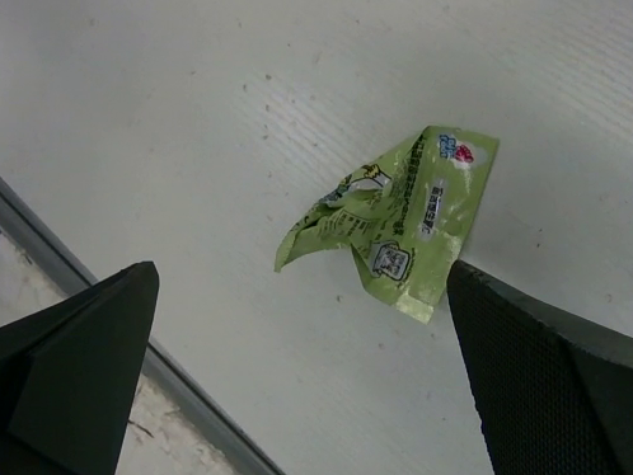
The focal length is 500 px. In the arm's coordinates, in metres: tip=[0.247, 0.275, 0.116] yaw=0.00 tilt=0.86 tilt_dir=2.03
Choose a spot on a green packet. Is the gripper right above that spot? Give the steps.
Green packet: pixel (404, 208)
Going straight down, the gripper lands at: (386, 220)
Gap right in the image ≈ 0.005 m
Gap up in the image ≈ 0.004 m
Image right, in the arm's axes = (cos(yaw), sin(yaw)) = (cos(0.00), sin(0.00)) = (1.000, 0.000)
Image up, in the arm's axes = (-sin(yaw), cos(yaw)) = (0.000, 1.000)
Move = gap right × image right + gap up × image up = 0.005 × (1.000, 0.000) + 0.004 × (0.000, 1.000) = (0.005, 0.004) m
Target = tip + move = (0.247, 0.275) + (0.005, 0.004) = (0.252, 0.279) m
Length of the move = √(0.005² + 0.004²) = 0.006 m
Lined up (within 0.02 m)? 0.006 < 0.02, so yes
